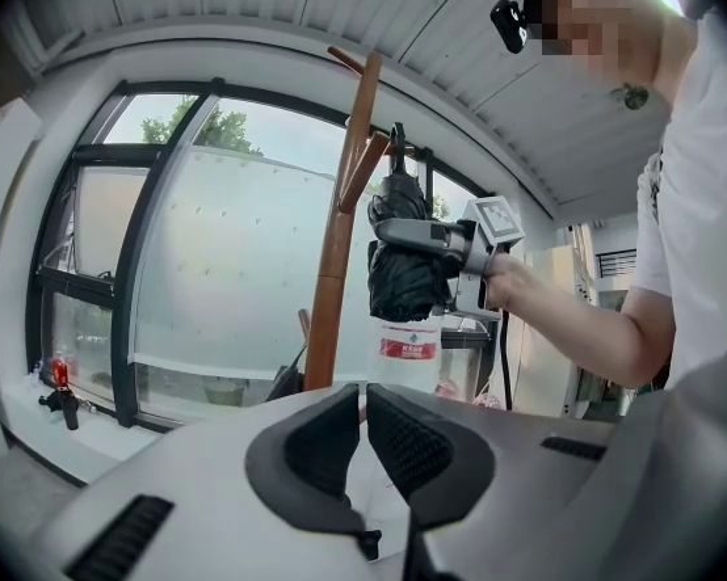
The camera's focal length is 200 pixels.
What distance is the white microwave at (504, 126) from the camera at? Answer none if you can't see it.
none
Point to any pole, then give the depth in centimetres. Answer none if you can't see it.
(335, 295), 20.0 centimetres
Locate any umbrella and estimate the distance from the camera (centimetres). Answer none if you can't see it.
(402, 264), 22.9 centimetres
